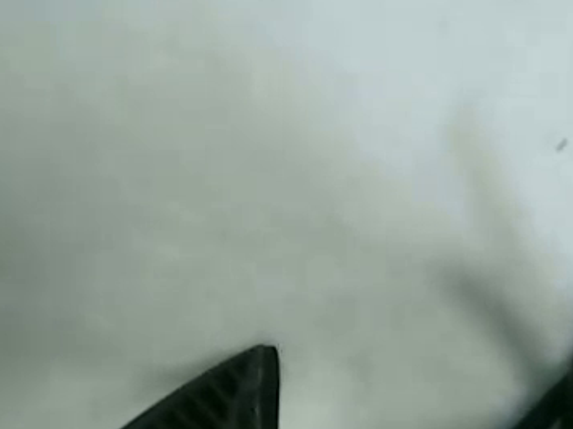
Q: What is the distance between the camera and the spot at (346, 268) in centimetres?
A: 11.9cm
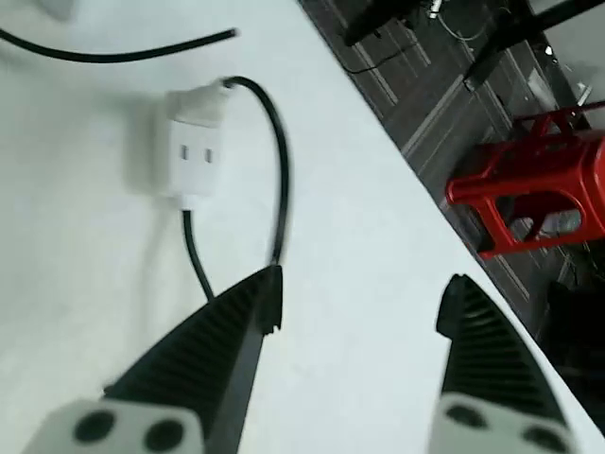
Q: What is the distance between the camera and the white socket block at (191, 146) in centimetres?
A: 21.0cm
